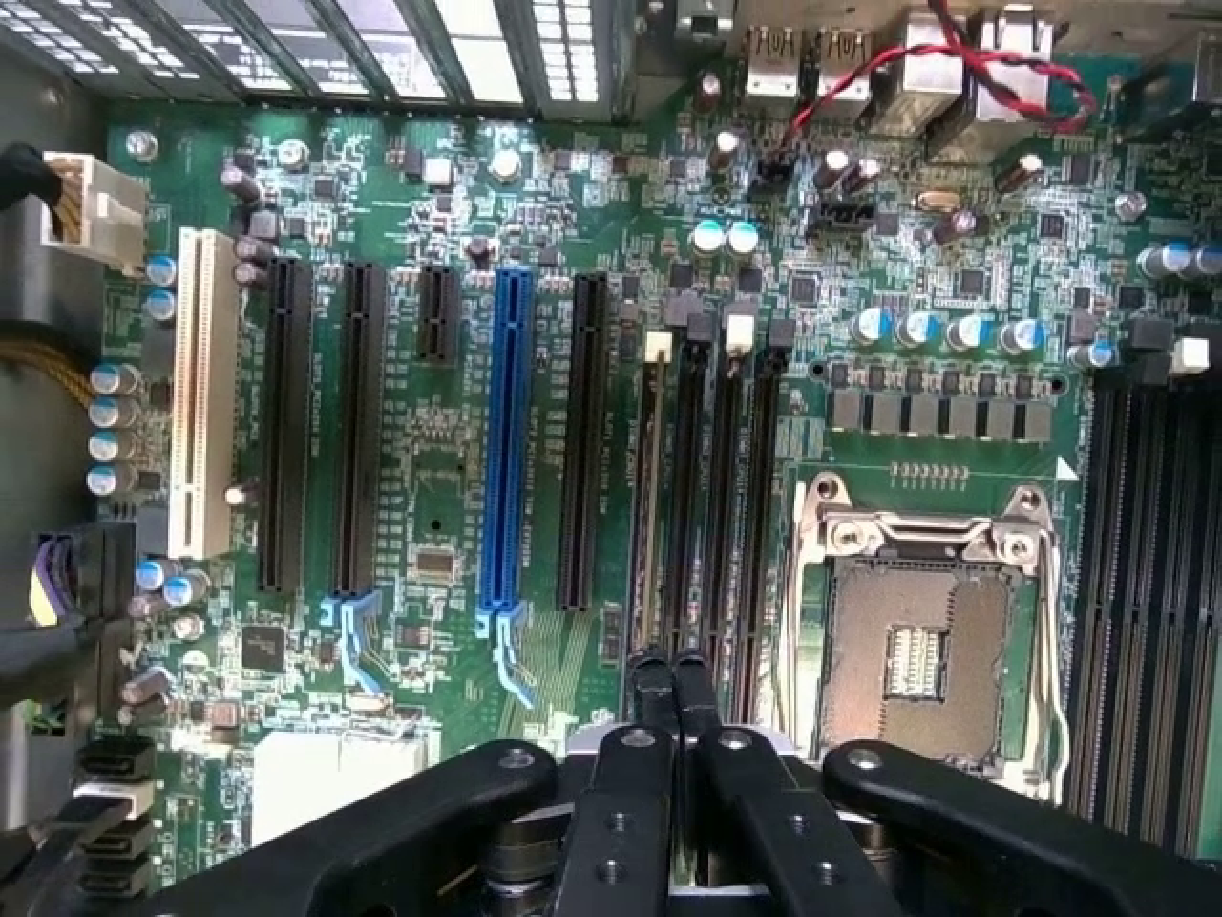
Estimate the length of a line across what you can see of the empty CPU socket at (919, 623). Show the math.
True size ≈ 6.3 cm
Edges: (827, 618), (1046, 630)
Apparent size = sqrt((1046 - 827)^2 + (630 - 618)^2) = 219 px
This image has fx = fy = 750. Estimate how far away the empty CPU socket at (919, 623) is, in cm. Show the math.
Depth = focal length * true size / apparent size = 750 * 6.3 / 219 = 21.6 cm
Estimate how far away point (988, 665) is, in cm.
20.8
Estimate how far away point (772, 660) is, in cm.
20.9
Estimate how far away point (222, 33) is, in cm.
17.0
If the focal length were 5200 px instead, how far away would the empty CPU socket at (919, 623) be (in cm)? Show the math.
Depth = focal length * true size / apparent size = 5200 * 6.3 / 219 = 149.6 cm
